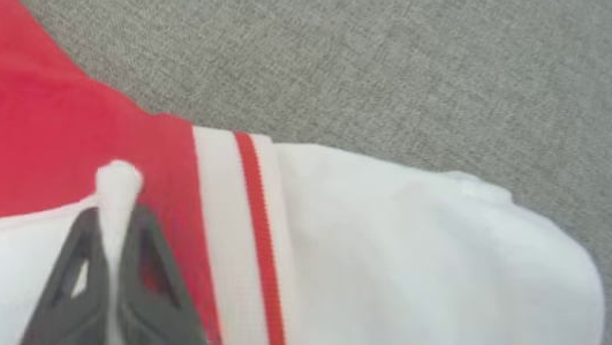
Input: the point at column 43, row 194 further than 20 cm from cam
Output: No.
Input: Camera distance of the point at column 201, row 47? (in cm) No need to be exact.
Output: 15 cm.
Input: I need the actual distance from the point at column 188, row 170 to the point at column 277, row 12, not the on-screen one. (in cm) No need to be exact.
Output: 6 cm.
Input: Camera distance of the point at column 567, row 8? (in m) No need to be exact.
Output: 0.19 m.
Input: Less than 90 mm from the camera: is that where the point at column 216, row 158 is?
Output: No.
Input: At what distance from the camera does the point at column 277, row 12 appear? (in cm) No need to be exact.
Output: 16 cm.
